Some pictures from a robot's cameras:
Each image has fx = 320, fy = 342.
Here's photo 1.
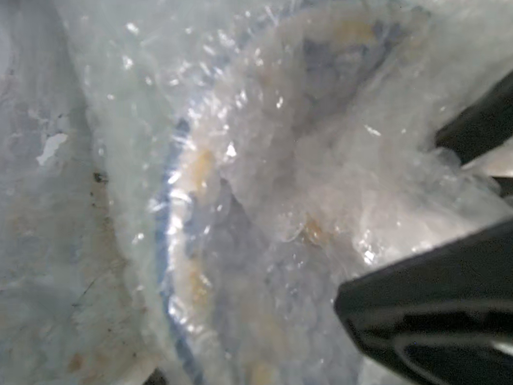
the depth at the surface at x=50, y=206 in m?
0.122 metres
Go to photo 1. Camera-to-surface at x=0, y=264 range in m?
0.119 metres
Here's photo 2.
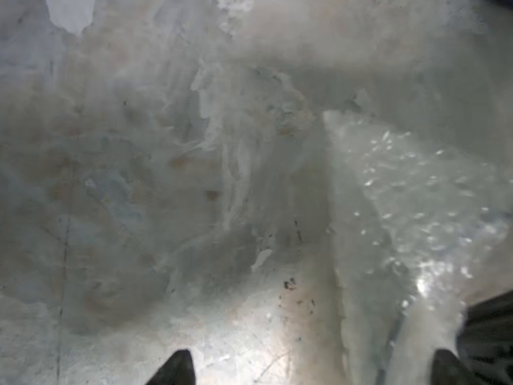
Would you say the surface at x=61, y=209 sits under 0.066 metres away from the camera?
no
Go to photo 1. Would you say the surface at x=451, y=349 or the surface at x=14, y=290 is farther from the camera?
the surface at x=14, y=290
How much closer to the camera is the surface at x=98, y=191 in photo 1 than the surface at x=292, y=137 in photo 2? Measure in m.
0.021 metres
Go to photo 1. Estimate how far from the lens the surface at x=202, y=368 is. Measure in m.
0.088 metres
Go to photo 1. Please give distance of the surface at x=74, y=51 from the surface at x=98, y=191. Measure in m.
0.045 metres
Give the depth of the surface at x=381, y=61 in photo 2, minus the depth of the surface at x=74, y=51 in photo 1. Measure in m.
0.027 metres
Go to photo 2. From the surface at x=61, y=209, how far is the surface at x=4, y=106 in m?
0.039 metres
